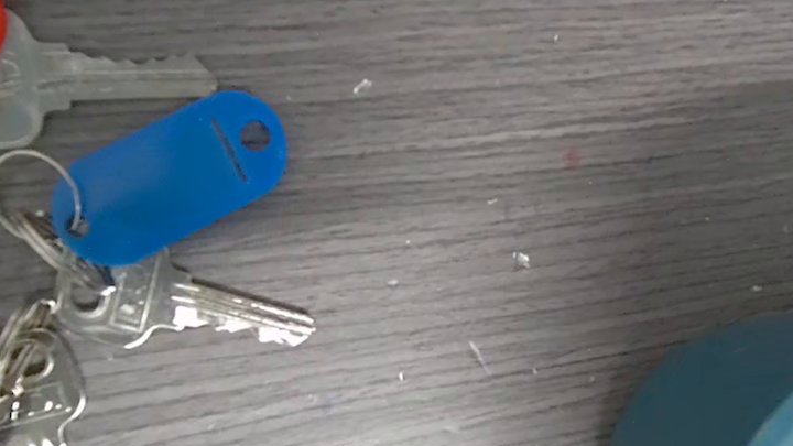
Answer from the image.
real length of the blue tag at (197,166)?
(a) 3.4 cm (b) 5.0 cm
b
